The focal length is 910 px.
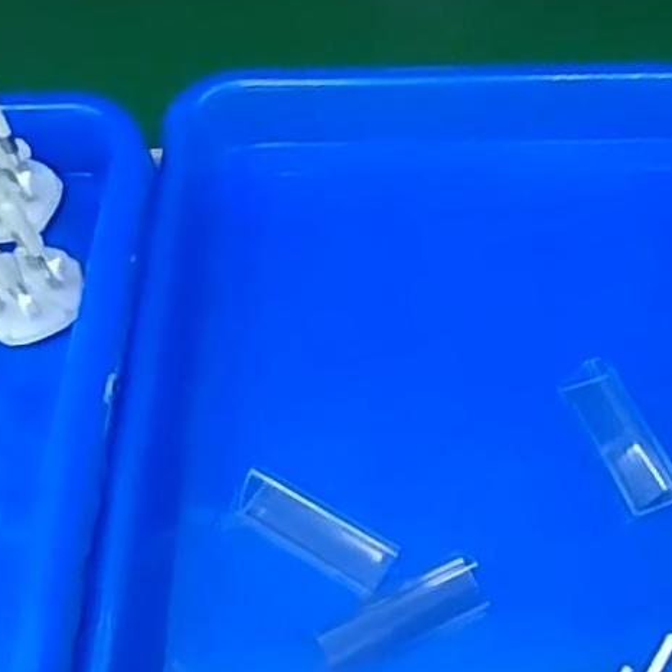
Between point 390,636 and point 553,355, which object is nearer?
point 390,636

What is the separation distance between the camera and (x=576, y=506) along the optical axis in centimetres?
30.3

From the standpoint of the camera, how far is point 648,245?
35.3cm

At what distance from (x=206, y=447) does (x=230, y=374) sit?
0.103 ft

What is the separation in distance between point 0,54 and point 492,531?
173.3 centimetres

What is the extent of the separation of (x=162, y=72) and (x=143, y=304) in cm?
169.8

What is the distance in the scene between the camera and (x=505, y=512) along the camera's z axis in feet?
1.01

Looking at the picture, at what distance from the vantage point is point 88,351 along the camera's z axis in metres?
0.30

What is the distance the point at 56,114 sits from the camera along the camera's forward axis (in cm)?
35.2

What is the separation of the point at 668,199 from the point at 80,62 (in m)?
1.67

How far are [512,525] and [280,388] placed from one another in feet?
0.33

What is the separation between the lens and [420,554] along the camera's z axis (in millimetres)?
297

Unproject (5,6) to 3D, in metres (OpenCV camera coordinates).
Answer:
(-0.590, -0.584, 1.716)

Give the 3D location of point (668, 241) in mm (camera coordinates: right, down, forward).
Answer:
(129, -36, 350)

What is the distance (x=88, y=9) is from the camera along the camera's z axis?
6.155 ft

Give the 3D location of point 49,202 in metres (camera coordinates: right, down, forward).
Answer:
(-0.108, -0.049, 0.356)

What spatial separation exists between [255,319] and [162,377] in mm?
46

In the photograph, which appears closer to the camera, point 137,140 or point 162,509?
point 162,509

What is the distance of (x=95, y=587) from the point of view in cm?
27.1

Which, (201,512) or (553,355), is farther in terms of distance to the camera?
(553,355)

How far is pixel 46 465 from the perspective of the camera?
284 millimetres
